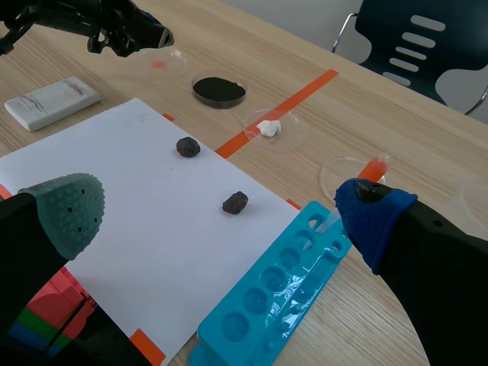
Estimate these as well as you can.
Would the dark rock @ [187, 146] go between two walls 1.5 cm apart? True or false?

false

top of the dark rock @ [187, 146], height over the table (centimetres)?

2.0

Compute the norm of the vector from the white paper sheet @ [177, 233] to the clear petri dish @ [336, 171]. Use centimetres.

22.7

